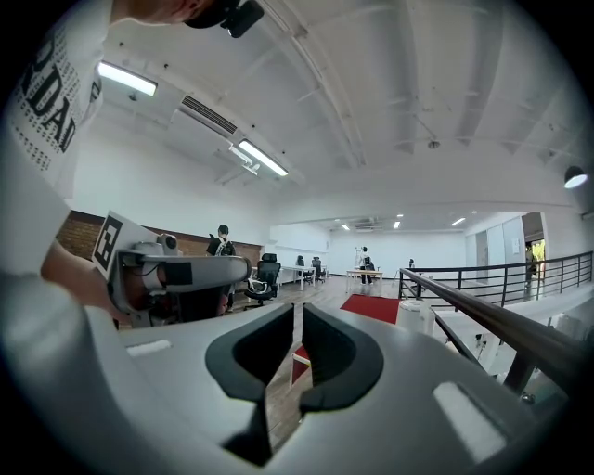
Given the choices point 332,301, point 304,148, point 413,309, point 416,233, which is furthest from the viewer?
point 416,233

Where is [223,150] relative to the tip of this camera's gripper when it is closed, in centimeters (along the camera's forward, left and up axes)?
(169.9, 115.8, 138.4)

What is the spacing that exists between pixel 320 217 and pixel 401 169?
2069mm

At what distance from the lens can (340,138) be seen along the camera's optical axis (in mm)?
2130

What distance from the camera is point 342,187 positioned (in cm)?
301.4

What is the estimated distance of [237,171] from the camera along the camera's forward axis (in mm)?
2372

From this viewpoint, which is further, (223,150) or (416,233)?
(416,233)

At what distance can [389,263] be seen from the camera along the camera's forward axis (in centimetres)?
544.0

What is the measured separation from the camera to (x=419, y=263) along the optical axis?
4.781 meters

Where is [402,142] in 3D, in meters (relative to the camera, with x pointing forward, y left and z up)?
(1.548, -1.540, 1.401)

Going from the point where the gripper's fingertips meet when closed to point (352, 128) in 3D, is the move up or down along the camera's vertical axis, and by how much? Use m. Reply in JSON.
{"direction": "up", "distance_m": 1.874}

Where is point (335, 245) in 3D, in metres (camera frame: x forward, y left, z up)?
(6.421, -1.740, -0.413)

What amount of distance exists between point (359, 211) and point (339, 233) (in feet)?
12.150

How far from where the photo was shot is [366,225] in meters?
5.525

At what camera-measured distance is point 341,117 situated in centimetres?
160.8

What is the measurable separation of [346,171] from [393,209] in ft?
4.498

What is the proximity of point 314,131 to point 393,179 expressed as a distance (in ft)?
6.016

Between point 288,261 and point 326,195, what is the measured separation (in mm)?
2862

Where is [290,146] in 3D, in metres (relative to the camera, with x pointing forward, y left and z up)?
(2.433, 0.165, 1.764)

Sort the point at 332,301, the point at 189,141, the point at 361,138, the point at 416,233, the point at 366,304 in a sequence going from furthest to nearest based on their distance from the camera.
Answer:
the point at 416,233 > the point at 332,301 > the point at 361,138 > the point at 189,141 > the point at 366,304

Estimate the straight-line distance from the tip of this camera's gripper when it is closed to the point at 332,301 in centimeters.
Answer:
354.9

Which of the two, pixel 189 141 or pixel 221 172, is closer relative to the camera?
pixel 189 141

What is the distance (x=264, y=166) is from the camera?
284.1 cm

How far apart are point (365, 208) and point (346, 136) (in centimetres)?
142.7

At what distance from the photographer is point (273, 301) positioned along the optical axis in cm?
301.4

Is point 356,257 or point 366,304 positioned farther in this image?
point 356,257

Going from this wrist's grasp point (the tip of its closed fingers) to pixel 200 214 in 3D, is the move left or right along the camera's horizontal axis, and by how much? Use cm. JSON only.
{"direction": "left", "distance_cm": 203.7}
